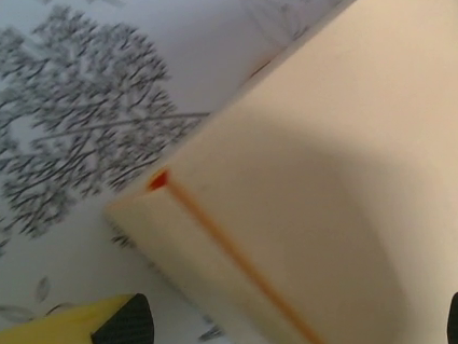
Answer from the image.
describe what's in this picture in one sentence A close-up of a pale, box-like object with an orange-red line along one edge, resting on a white surface with a dark plant print, with something yellow at the lower left and dark gripper tips at the bottom edge.
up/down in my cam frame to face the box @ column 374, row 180 To face the box @ column 374, row 180 head-on, the arm should shift in its camera frame up.
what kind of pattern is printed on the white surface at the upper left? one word Branches
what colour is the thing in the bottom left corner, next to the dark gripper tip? It's yellow.
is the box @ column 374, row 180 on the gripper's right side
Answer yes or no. yes
